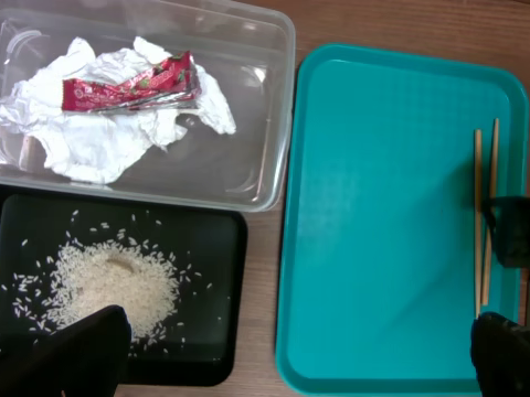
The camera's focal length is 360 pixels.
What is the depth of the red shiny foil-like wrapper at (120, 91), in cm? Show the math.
Physical size ≈ 13.0 cm
Edges: (62, 105), (194, 74)
Size in the image = √((194 - 62)² + (105 - 74)²) = 136 px
Distance from the camera = focal length · physical size / size in the image = 360 · 13.0 / 136 = 34.4 cm
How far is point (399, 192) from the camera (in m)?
0.45
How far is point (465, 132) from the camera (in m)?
0.46
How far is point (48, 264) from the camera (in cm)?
38.0
